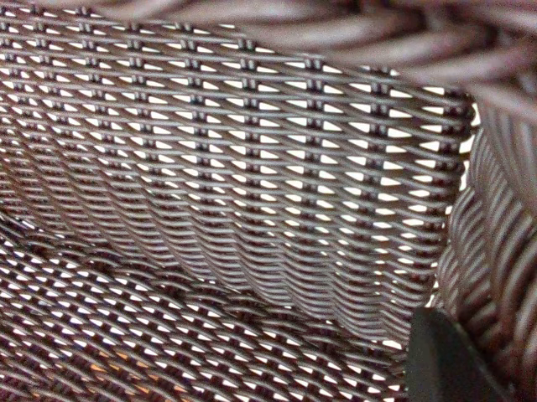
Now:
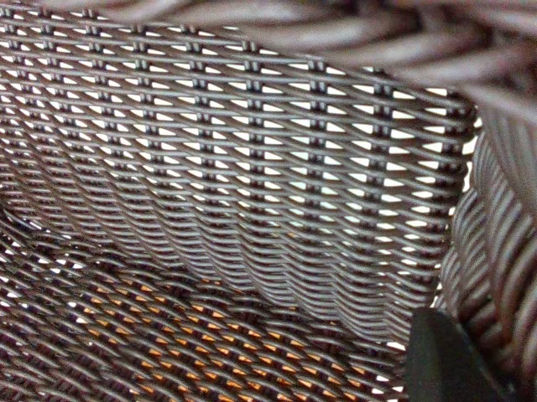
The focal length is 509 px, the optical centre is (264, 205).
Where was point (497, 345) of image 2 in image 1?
on the gripper
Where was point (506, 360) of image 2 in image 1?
on the gripper
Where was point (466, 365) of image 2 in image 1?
on the gripper
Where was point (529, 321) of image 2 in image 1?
on the gripper
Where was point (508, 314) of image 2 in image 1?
on the gripper
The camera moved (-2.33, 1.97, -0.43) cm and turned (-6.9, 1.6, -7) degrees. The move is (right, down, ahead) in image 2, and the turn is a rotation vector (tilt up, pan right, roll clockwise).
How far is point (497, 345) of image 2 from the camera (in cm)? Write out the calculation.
In image 1: it moves with the camera, so can't triangulate
Depth by eye ≈ 11.9 cm
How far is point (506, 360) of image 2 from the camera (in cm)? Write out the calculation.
In image 1: it moves with the camera, so can't triangulate
Depth by eye ≈ 11.5 cm
